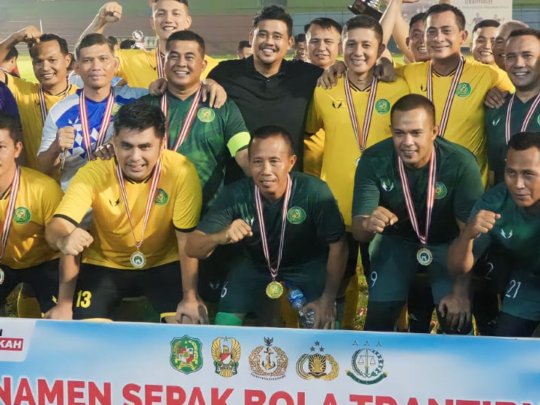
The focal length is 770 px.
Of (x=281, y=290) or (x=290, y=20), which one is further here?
(x=290, y=20)

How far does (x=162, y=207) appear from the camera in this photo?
4.73 metres

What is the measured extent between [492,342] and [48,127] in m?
3.19

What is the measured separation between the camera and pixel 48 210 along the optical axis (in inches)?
186

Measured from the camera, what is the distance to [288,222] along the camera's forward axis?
15.3ft

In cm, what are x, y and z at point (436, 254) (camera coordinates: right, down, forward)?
(100, 31, 475)

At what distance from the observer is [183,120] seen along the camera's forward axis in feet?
16.7

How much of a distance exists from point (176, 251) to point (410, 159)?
157 cm

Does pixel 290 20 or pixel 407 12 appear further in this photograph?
pixel 407 12

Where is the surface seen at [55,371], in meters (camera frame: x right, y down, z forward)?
(-1.10, 0.86, 4.03)

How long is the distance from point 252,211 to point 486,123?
172 centimetres

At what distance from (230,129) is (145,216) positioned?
859mm

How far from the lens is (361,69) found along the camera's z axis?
16.9ft

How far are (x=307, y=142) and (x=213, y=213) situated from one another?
4.26 ft

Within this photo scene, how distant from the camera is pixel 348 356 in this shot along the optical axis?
3859 mm

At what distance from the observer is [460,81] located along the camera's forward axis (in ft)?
17.2

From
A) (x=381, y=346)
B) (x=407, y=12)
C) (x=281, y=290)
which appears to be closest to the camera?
(x=381, y=346)

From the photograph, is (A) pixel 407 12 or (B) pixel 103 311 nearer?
(B) pixel 103 311

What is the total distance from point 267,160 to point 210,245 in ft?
1.92

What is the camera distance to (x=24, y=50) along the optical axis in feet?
120

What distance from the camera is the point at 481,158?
5.27m

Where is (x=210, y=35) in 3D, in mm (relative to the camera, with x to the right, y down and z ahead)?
(-2898, -8188, 37311)

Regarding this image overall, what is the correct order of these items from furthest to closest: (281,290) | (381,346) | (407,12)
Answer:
(407,12) → (281,290) → (381,346)
